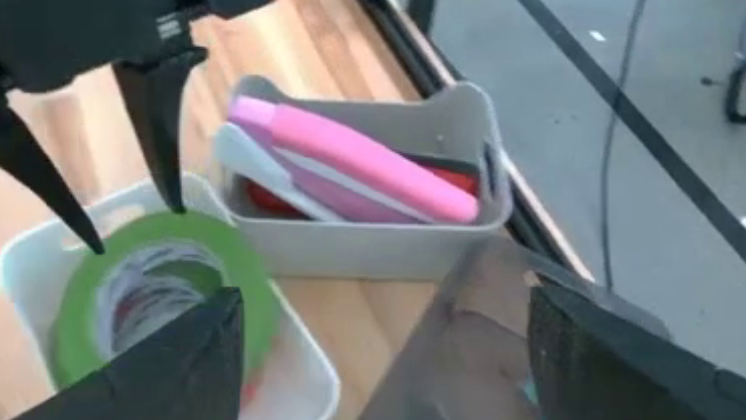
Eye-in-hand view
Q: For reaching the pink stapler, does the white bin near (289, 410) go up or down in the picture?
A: Up
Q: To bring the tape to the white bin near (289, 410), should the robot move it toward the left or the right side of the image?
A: Right
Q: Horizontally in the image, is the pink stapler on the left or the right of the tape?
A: Right
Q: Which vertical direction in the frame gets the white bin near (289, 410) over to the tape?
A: Up
